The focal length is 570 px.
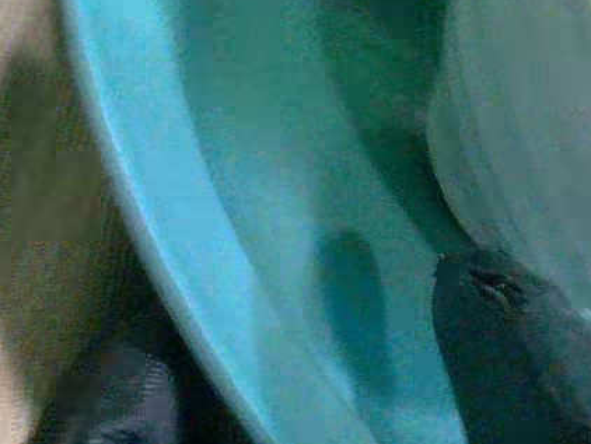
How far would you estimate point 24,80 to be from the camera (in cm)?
9.6

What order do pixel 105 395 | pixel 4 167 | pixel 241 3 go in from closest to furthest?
pixel 105 395 → pixel 4 167 → pixel 241 3

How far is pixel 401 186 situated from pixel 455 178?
15mm

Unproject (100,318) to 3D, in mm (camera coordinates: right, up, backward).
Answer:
(-28, -14, -81)

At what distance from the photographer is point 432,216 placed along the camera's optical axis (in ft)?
0.436

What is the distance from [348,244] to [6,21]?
0.250 feet

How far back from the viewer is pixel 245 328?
7.2 centimetres

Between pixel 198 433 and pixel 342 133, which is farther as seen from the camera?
pixel 342 133

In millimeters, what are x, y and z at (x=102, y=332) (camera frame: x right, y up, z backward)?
(-26, -15, -75)

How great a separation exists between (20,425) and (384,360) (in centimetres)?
6.2

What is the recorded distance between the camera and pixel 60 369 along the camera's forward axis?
0.075 m

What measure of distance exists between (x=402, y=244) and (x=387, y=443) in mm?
45

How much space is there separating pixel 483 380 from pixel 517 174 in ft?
0.137

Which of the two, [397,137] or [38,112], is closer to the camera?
[38,112]

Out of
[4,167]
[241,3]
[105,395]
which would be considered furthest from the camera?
[241,3]

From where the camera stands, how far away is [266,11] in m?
0.129

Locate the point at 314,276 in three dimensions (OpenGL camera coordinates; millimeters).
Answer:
(4, -10, -108)

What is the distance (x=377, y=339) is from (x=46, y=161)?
66mm

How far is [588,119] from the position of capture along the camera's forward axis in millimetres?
85

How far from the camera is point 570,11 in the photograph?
0.083 meters

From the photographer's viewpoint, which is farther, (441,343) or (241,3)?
(241,3)

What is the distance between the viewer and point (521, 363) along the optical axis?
69mm

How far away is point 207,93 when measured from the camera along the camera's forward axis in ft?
0.342
